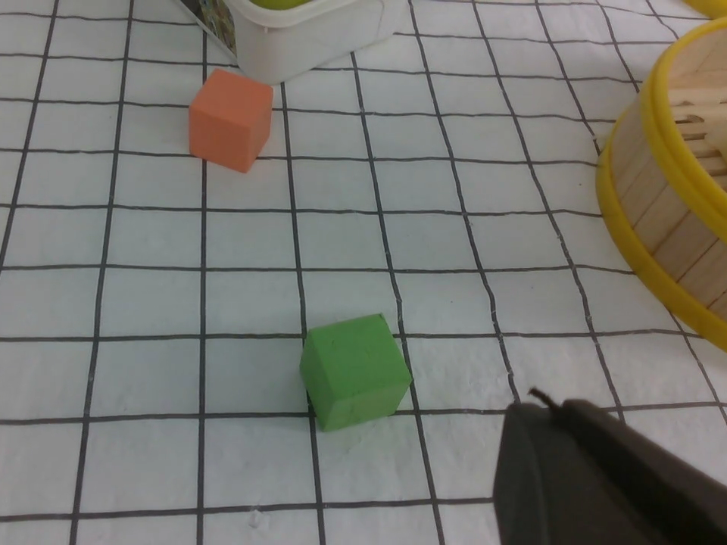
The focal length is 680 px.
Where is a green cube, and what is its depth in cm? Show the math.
Pixel: (356, 373)
Opposite edges: (341, 321), (368, 420)
Apparent size = √((368 − 341)² + (420 − 321)²) = 103 px
Actual size ≈ 4.5 cm
Depth = focal length × actual size ÷ apparent size = 680 × 4.5 ÷ 103 = 29.7 cm
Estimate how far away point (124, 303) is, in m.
0.324
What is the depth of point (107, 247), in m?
0.343
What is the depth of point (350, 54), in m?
0.454
